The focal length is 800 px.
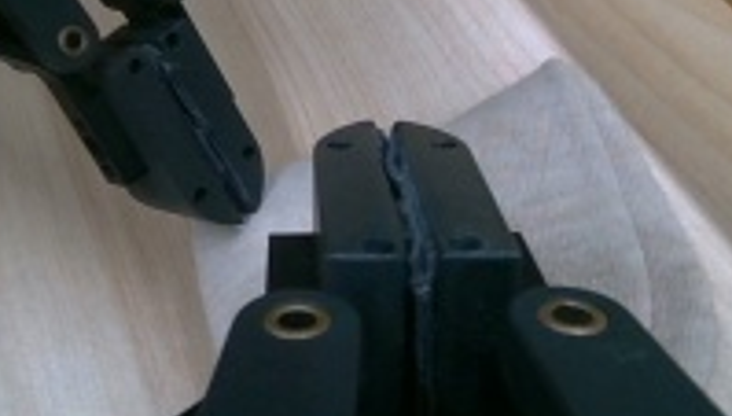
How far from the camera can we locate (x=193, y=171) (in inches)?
5.73

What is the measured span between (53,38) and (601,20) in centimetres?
13.4

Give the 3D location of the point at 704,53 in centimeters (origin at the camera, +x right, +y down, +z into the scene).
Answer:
(8.1, -3.7, 19.4)

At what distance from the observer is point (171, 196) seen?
146 mm

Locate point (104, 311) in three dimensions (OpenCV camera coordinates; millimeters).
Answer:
(-56, 22, 172)

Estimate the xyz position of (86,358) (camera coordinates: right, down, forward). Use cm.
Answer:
(-5.9, 3.1, 16.7)

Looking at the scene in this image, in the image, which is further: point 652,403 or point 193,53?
point 193,53

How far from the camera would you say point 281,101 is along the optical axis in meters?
0.193

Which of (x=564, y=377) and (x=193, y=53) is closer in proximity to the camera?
(x=564, y=377)

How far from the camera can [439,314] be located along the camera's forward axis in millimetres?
69

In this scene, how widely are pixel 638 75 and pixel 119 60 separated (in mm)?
122

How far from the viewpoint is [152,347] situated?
168 mm

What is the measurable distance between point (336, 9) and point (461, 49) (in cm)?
3.4

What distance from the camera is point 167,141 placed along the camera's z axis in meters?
0.141

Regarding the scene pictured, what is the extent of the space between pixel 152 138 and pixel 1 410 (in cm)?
7.0

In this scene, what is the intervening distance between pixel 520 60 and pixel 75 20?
0.111 metres

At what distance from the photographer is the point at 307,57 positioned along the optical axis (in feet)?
0.650

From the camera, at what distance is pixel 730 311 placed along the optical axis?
0.167 metres

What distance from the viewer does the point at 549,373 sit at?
60mm
